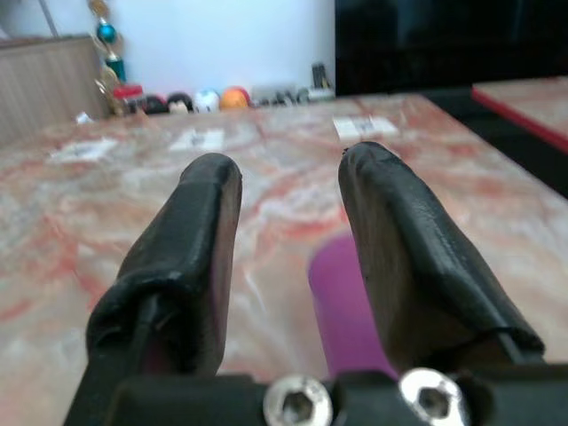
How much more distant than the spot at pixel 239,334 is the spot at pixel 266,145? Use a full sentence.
The camera's distance to the spot at pixel 266,145 is greater than its distance to the spot at pixel 239,334 by 34.4 cm.

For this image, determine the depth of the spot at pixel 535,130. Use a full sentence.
By my estimate, the spot at pixel 535,130 is 55.3 cm from the camera.

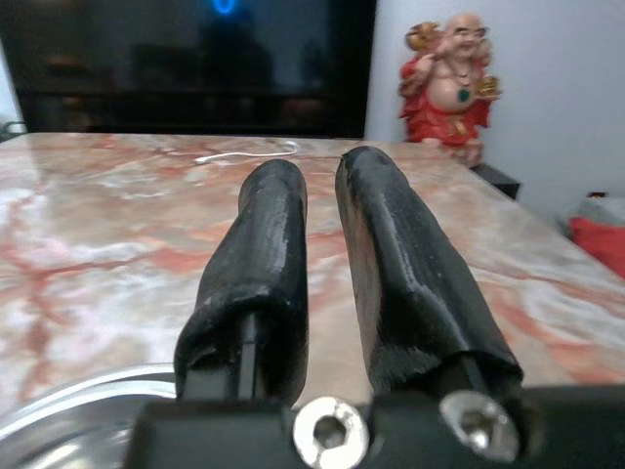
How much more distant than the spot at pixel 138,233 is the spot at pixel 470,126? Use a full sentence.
The camera's distance to the spot at pixel 470,126 is greater than its distance to the spot at pixel 138,233 by 79.7 cm.

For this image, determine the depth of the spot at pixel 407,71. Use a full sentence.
By my estimate, the spot at pixel 407,71 is 121.4 cm from the camera.

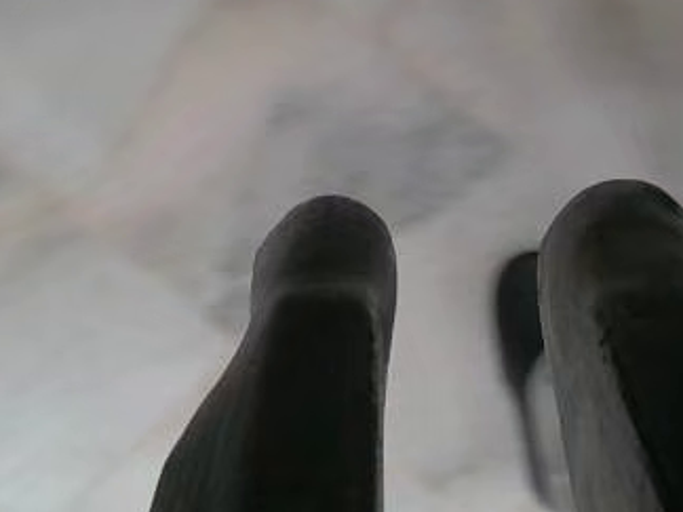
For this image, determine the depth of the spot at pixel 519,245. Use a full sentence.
By my estimate, the spot at pixel 519,245 is 62.3 cm from the camera.

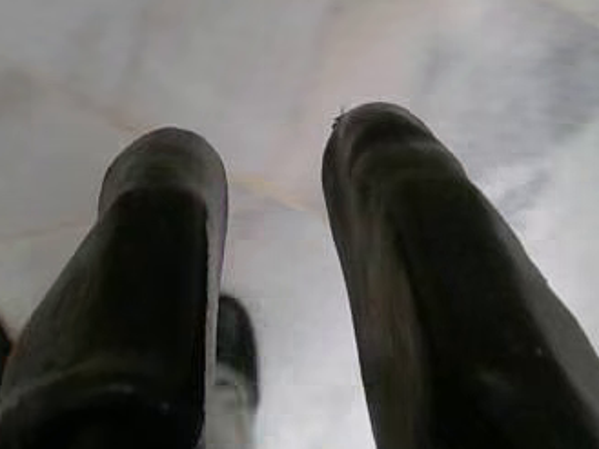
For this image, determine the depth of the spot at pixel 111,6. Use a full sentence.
By my estimate, the spot at pixel 111,6 is 60.1 cm from the camera.

